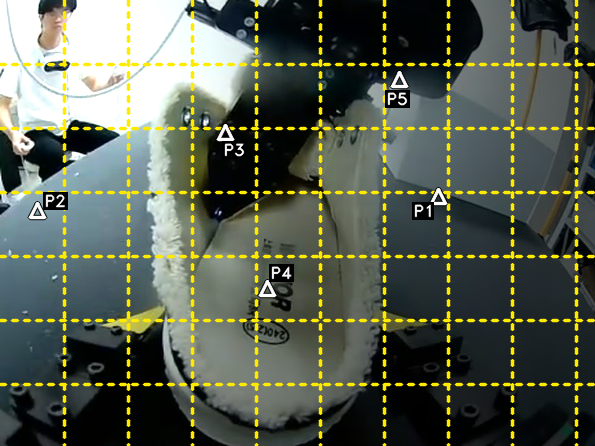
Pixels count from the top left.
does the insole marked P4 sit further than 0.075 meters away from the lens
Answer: yes
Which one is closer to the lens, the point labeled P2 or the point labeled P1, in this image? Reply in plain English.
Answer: The nearer one is the point labeled P2.
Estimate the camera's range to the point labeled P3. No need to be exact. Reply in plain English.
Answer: Around 0.13 meters.
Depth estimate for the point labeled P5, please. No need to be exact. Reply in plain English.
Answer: Approximately 0.09 meters.
